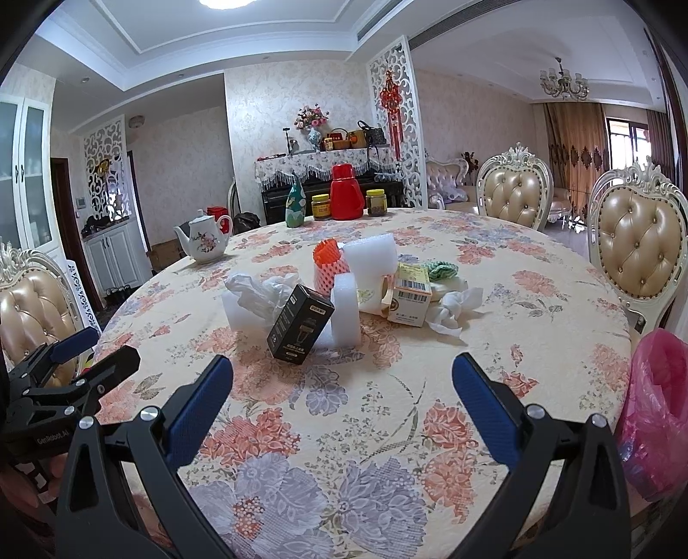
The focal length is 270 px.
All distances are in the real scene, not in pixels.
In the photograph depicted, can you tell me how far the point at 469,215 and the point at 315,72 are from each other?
114.47 inches

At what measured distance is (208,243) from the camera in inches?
29.22

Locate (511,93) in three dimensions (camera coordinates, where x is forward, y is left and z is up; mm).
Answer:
(3254, -3177, 3584)

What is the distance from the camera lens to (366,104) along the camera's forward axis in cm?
283.2

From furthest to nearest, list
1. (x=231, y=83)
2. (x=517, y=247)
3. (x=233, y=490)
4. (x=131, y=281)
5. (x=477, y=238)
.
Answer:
(x=131, y=281) → (x=231, y=83) → (x=477, y=238) → (x=517, y=247) → (x=233, y=490)

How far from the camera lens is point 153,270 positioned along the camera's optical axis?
329.5cm

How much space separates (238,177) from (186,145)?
1.656 metres

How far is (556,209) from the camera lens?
327.2 cm

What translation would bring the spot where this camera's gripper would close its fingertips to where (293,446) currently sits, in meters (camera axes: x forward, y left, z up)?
(0.072, 0.045, -0.109)

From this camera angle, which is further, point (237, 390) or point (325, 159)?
point (325, 159)

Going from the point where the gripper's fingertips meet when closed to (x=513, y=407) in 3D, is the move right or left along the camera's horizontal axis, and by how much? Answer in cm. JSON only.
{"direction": "right", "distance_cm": 5.6}

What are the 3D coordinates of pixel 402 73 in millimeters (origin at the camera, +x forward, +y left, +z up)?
(2111, -627, 2217)

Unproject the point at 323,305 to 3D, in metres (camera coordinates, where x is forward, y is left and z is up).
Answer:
(0.290, 0.022, -0.024)

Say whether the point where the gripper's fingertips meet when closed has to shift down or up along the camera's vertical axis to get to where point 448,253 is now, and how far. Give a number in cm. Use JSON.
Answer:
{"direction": "up", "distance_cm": 10.8}

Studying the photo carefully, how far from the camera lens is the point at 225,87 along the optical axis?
7.377 ft

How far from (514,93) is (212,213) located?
5586 mm

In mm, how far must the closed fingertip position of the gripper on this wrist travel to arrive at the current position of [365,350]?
200

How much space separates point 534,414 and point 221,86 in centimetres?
407.1

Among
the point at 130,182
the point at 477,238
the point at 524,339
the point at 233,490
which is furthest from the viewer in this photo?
the point at 130,182

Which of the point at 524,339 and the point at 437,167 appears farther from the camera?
the point at 437,167

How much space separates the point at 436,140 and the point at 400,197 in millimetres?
1348

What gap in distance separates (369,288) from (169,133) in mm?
4554

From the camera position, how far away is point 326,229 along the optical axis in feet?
3.208

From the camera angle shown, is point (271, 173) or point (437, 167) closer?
point (271, 173)

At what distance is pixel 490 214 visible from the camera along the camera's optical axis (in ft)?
4.458

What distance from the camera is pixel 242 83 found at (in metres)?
2.296

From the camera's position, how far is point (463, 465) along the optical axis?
0.524 feet
